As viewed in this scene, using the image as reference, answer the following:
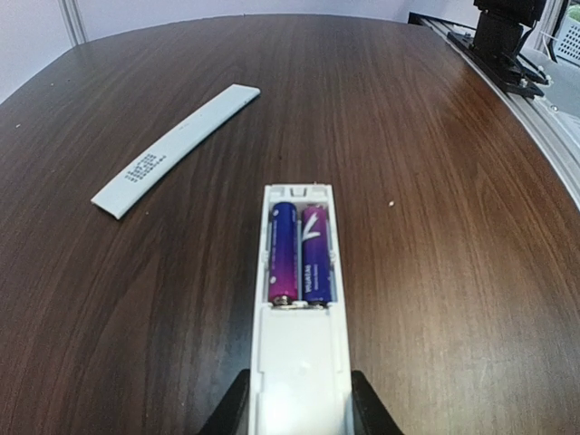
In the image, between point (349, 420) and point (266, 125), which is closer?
point (349, 420)

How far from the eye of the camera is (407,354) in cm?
10.8

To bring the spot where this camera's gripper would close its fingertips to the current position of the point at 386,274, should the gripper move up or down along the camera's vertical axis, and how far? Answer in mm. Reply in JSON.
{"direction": "up", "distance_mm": 32}

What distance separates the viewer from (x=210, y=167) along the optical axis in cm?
17.5

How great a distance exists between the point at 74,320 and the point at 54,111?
272mm

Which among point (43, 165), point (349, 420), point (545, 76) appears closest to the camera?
point (349, 420)

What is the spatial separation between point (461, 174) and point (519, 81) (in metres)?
0.228

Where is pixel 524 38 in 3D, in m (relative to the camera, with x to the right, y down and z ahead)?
(0.292, -0.242, 0.267)

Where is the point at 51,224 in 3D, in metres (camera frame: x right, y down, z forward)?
(-0.154, -0.001, 0.148)

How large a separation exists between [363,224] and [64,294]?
6.14 inches

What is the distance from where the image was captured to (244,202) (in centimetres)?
15.7

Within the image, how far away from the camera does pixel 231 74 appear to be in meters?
0.260

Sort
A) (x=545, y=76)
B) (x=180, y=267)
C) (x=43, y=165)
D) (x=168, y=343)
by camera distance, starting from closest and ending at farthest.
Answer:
(x=168, y=343)
(x=180, y=267)
(x=43, y=165)
(x=545, y=76)

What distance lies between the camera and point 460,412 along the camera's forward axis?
9.1 centimetres

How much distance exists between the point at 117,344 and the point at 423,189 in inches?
6.83

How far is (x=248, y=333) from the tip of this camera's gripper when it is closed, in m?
0.031

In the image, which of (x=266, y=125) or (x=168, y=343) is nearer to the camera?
(x=168, y=343)

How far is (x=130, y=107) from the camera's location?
0.230 metres

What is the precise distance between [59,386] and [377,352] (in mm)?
137

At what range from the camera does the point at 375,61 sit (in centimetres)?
28.6

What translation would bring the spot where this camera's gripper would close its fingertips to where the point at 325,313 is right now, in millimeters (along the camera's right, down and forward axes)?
(8, -26, 1)

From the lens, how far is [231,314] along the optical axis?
119 mm

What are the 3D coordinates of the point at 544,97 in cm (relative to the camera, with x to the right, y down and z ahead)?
(30.2, -15.8, 26.7)

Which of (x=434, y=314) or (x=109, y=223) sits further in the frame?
(x=109, y=223)

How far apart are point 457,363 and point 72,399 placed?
16.0 cm

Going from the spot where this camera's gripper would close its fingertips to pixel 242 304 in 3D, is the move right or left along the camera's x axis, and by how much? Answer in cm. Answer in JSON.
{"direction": "left", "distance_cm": 2.4}

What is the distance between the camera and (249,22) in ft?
1.291
